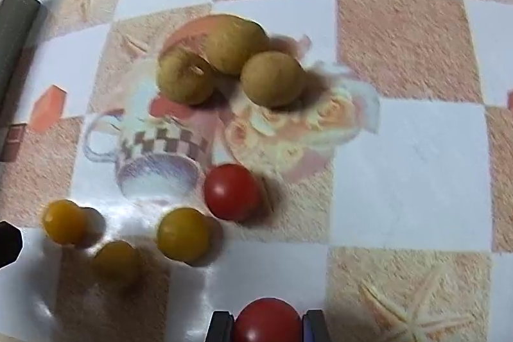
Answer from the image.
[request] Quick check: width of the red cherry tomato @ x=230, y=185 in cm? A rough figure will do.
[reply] Approximately 2 cm
